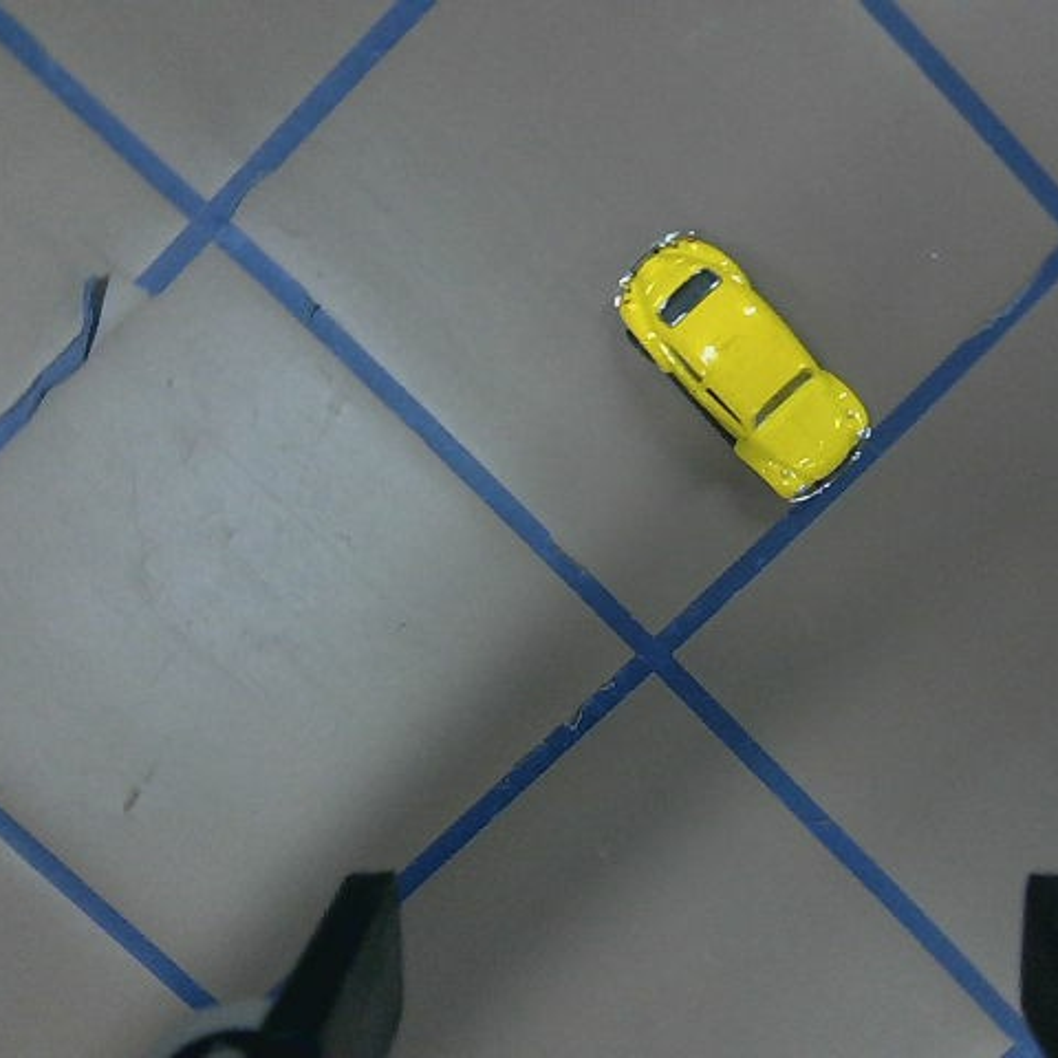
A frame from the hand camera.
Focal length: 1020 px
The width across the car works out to 4.2 cm.
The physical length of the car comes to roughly 10.7 cm.
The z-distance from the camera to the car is 36.3 cm.
